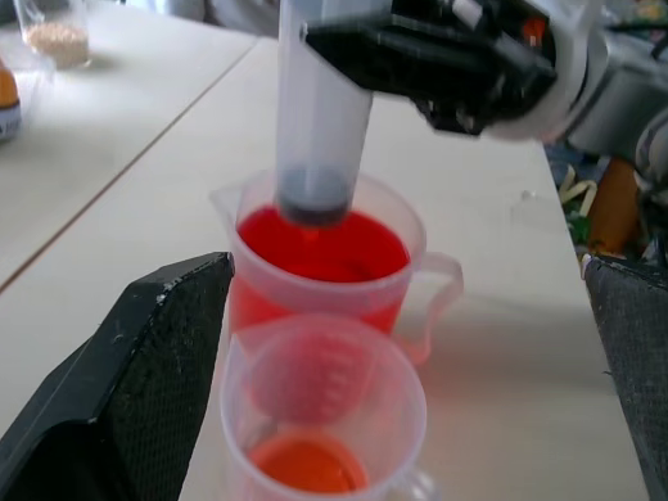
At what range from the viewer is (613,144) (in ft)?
0.862

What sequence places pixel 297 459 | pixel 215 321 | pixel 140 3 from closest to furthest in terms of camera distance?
1. pixel 215 321
2. pixel 297 459
3. pixel 140 3

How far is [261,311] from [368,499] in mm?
89

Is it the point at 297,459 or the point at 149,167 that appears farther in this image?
the point at 149,167

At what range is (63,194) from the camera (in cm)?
37.2

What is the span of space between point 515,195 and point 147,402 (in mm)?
464

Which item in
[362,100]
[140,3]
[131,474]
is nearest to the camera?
[131,474]

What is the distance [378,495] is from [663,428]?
10.5 centimetres

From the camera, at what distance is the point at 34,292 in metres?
0.302

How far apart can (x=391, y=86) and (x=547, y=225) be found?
322mm

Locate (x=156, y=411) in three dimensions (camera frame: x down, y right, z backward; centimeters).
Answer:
(2.1, -2.4, -6.9)

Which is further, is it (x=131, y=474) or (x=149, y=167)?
(x=149, y=167)

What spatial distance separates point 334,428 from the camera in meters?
0.248

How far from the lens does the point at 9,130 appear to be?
396 millimetres

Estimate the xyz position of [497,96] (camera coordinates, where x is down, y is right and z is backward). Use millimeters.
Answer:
(-62, 66, -197)

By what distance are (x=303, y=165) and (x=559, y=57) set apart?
0.122m

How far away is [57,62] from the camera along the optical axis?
507mm

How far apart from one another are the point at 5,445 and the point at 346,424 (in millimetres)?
201

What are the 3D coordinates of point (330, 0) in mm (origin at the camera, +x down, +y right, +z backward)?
(-86, -1, -170)

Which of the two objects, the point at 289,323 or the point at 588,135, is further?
the point at 588,135

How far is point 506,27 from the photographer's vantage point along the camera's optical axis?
0.194 meters

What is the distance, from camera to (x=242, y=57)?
2.026ft

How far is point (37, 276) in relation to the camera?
312 millimetres
